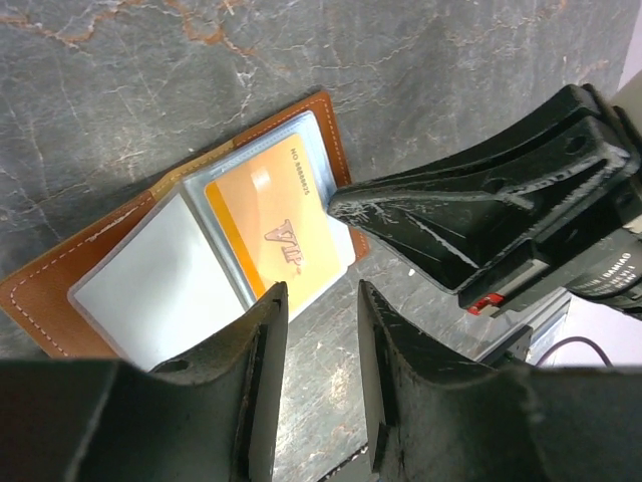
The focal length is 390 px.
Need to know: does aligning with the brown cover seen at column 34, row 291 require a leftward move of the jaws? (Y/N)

Y.

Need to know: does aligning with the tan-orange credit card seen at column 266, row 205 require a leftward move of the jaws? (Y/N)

Y.

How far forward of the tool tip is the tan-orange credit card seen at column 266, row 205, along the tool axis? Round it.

Roughly 5 cm.

